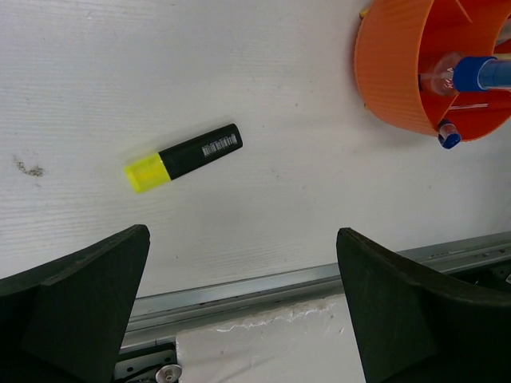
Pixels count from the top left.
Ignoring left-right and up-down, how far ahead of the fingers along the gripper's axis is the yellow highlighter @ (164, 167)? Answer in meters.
0.105 m.

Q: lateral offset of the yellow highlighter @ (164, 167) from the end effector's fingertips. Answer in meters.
0.070 m to the left.

